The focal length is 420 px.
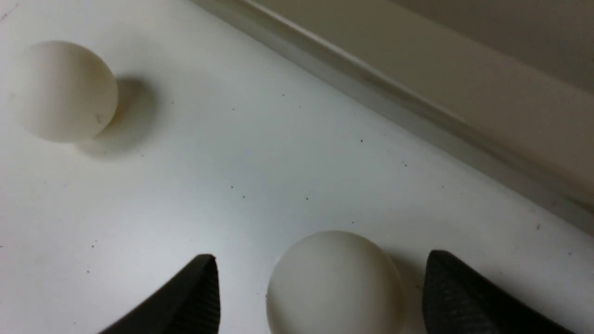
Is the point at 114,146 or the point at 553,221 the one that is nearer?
the point at 553,221

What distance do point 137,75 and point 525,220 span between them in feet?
0.57

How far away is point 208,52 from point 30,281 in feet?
0.40

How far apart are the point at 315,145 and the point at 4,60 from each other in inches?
6.72

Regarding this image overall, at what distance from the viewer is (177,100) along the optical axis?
0.19 meters

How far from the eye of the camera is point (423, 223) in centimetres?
15.2

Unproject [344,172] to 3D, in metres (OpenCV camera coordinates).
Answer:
(0.015, -0.001, 0.164)

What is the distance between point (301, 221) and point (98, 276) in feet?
0.27

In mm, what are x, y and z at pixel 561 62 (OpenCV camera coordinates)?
(99, -44, 164)

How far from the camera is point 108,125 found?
0.621 ft

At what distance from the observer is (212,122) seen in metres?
0.18

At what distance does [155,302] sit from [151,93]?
12.8 centimetres

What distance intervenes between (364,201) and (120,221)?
0.324ft

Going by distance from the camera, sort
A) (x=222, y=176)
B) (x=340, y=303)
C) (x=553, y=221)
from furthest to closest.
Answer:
1. (x=222, y=176)
2. (x=553, y=221)
3. (x=340, y=303)

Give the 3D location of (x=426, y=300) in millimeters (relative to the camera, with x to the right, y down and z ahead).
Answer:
(33, 34, 115)

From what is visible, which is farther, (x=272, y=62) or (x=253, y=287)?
(x=272, y=62)

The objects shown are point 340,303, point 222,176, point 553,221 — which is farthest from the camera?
point 222,176

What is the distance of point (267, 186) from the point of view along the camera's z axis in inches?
6.56

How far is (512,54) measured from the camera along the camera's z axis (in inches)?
6.66

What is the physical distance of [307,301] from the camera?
11.5 cm

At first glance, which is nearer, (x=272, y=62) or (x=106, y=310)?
(x=106, y=310)

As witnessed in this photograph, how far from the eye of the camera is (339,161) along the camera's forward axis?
0.17m

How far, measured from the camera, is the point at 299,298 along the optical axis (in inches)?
4.60
